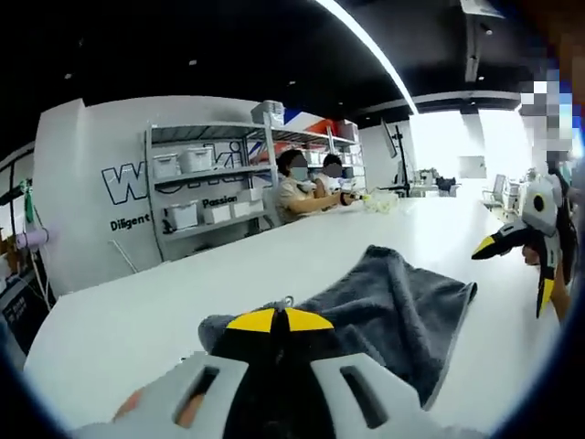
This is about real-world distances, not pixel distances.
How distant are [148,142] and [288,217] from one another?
4.831 feet

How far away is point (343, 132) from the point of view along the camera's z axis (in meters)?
3.528

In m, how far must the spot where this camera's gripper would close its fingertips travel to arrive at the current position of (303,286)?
0.318

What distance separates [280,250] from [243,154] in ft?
6.700

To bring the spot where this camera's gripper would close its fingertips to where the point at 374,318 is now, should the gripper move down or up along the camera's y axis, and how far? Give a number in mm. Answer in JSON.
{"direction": "down", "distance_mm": 102}

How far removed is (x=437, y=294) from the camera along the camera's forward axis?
25.7 centimetres

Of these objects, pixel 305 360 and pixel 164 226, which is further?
pixel 164 226

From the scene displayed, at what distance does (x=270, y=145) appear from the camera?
206.4 centimetres

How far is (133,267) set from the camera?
1.544 meters

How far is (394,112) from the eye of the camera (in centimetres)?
329.0

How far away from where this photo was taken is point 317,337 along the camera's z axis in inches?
3.13

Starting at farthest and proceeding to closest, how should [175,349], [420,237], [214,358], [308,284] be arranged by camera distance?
1. [420,237]
2. [308,284]
3. [175,349]
4. [214,358]

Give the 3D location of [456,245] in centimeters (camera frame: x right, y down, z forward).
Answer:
(51.0, 7.5, 42.9)

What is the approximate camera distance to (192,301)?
0.398 meters

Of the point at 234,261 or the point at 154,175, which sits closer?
the point at 234,261

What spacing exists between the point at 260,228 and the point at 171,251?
109.8 cm

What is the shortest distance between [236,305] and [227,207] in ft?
5.503

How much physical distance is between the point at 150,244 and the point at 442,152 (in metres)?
4.954

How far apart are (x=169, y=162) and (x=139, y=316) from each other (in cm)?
162.5

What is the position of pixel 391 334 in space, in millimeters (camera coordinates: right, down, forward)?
(143, 160, 213)

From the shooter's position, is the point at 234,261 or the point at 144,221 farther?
the point at 144,221

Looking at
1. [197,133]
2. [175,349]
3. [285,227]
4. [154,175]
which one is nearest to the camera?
[175,349]

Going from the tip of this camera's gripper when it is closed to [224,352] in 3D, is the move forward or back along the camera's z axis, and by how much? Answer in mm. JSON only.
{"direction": "back", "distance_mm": 59}

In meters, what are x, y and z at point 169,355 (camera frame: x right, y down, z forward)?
(-0.201, 0.223, 0.215)

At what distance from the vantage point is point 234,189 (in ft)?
7.702

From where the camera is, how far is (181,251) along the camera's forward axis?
6.114 ft

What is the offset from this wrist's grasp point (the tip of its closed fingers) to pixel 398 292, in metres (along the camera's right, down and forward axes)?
(0.196, 0.076, 0.166)
